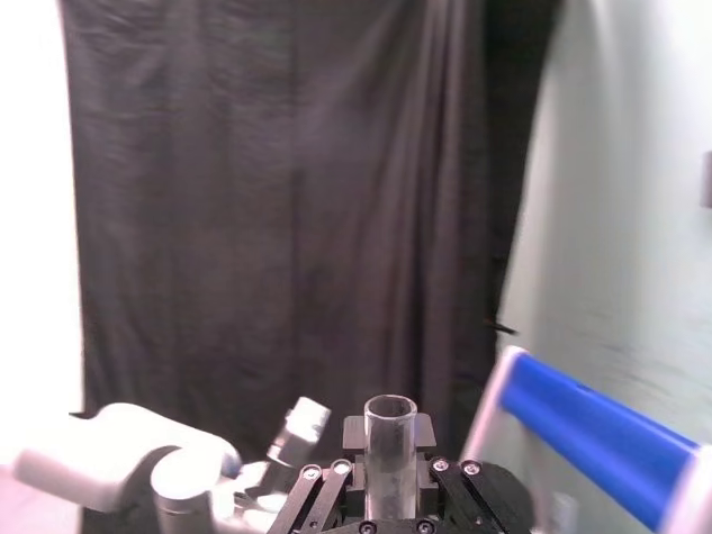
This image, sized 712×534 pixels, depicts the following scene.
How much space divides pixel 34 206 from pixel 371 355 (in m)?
1.145

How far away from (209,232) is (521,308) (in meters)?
0.946

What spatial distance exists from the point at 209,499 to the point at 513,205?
1.014 meters

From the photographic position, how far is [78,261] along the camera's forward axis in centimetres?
134.9

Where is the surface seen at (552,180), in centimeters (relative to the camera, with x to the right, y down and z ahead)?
(52.6, -23.2, 117.7)

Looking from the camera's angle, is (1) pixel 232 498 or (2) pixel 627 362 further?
(2) pixel 627 362

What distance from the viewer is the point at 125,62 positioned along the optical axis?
4.293 ft

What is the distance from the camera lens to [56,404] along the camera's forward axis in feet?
4.588

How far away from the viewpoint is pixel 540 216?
1226 millimetres

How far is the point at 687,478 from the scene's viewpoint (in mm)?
289

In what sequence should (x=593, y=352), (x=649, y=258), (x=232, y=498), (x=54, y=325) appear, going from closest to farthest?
(x=232, y=498) → (x=649, y=258) → (x=593, y=352) → (x=54, y=325)

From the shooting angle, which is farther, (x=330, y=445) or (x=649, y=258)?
(x=330, y=445)

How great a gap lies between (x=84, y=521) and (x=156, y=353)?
555mm

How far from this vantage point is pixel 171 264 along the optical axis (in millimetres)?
1321

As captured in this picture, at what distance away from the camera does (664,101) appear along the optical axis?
2.665 feet

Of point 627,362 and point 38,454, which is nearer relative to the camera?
point 38,454

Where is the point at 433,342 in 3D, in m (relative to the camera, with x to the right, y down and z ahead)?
(0.165, 0.161, 0.938)

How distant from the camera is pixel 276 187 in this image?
126.1cm

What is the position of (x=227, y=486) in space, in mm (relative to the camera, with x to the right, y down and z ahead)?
(-123, 210, 419)

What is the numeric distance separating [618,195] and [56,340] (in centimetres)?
161.3

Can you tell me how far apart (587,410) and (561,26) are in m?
1.128

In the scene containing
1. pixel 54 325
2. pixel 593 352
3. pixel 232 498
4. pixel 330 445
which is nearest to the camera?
pixel 232 498

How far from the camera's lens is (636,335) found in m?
0.851
